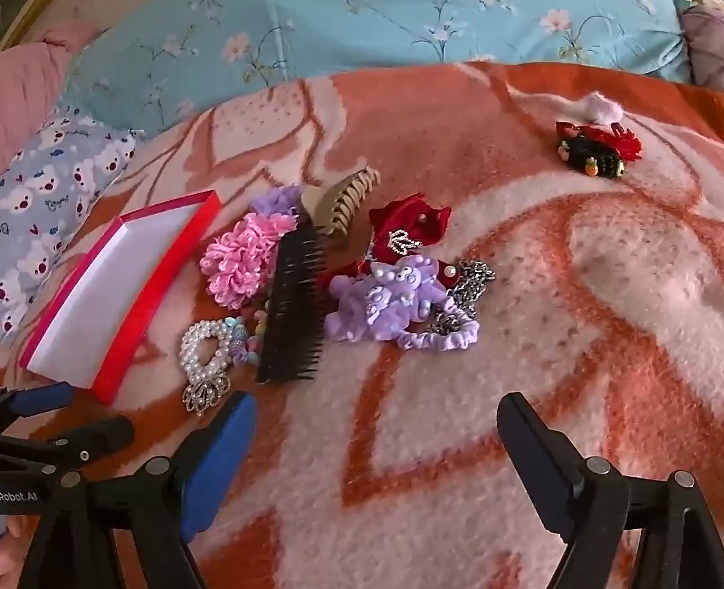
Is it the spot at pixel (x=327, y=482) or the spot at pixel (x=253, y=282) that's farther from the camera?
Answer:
the spot at pixel (x=253, y=282)
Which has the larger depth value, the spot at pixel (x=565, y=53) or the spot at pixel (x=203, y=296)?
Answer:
the spot at pixel (x=565, y=53)
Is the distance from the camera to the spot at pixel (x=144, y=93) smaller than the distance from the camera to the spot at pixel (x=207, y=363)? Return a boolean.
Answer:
false
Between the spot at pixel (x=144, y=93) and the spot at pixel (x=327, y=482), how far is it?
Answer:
80.4 centimeters
